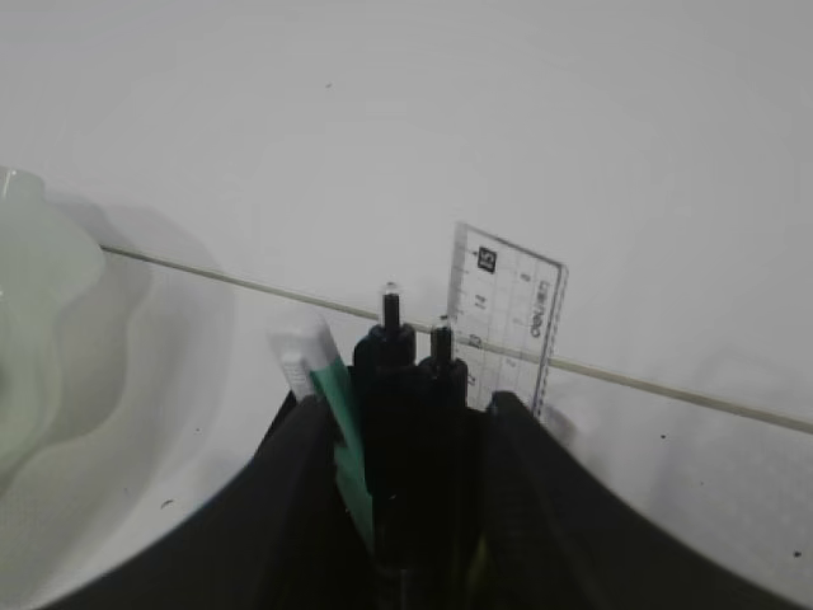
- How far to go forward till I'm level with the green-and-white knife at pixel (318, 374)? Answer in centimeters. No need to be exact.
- 3 centimeters
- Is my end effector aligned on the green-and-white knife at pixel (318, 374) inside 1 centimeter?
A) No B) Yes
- A) No
